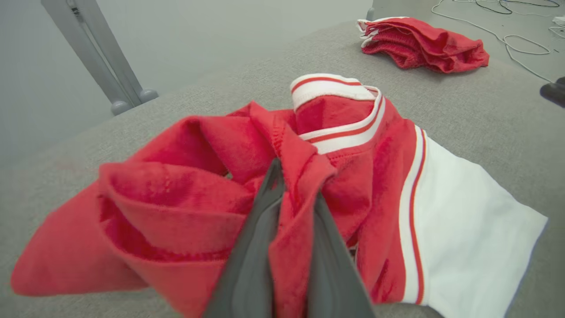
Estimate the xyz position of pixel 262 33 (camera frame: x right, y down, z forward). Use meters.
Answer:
(-0.059, -0.362, 0.650)

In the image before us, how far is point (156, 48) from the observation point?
49.0cm

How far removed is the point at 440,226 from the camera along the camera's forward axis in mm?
159

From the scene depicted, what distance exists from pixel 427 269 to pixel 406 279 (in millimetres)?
21

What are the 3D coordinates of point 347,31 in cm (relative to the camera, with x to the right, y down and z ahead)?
(13.2, -24.6, 43.3)

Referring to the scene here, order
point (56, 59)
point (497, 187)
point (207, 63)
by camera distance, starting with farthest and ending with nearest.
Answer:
point (207, 63), point (56, 59), point (497, 187)

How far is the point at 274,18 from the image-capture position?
648 millimetres

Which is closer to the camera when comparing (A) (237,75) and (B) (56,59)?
(A) (237,75)

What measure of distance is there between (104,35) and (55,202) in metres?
0.41

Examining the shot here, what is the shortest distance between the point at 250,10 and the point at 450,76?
1.693 feet

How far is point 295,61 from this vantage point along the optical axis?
0.34 m

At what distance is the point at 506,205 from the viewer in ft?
0.57

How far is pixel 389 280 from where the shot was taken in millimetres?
124

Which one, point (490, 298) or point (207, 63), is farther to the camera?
point (207, 63)

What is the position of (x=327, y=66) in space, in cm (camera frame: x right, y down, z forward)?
(6.7, -12.7, 31.8)

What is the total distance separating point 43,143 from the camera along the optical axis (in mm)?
439

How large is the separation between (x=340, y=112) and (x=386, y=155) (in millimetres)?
57

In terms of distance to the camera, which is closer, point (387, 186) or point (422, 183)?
point (387, 186)

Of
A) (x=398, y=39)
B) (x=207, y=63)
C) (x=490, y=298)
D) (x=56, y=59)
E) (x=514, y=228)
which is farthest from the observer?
(x=207, y=63)

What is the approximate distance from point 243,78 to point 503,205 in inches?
12.37

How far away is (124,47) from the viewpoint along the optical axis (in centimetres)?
44.9

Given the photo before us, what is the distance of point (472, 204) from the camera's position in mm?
171
